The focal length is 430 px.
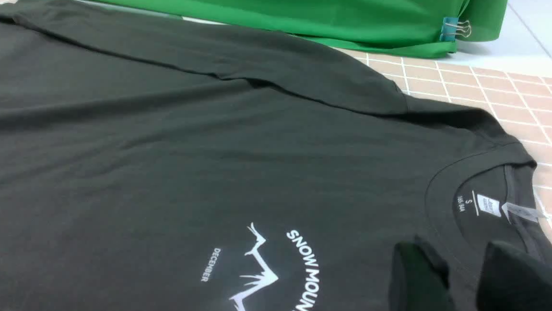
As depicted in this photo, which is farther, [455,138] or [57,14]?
[57,14]

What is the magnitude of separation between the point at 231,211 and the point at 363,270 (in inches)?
4.35

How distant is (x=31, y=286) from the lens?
27.7cm

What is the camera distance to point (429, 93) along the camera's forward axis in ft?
1.756

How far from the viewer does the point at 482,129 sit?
1.519 feet

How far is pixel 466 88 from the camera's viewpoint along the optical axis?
1.815ft

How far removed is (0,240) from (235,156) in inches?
7.42

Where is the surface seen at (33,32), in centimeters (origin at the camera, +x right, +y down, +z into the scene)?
(-32.0, -16.2, 59.3)

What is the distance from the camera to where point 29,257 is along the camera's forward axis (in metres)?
0.296

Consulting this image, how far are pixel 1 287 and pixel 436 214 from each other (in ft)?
1.026

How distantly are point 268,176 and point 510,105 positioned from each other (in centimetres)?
33.1

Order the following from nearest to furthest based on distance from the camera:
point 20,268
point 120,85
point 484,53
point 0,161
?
point 20,268
point 0,161
point 120,85
point 484,53

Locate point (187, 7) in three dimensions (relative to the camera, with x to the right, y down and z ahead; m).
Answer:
(-0.128, -0.214, 0.641)

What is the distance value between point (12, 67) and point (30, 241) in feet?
0.994

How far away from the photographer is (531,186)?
0.386 m

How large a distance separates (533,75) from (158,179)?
1.737 ft

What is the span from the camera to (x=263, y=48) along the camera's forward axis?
57.8 cm

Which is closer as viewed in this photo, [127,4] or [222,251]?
[222,251]

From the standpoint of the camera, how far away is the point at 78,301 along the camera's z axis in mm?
270

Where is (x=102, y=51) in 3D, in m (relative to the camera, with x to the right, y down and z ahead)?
(-0.221, -0.133, 0.569)

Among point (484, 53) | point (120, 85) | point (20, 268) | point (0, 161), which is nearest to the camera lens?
point (20, 268)

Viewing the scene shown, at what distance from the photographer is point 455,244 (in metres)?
0.326
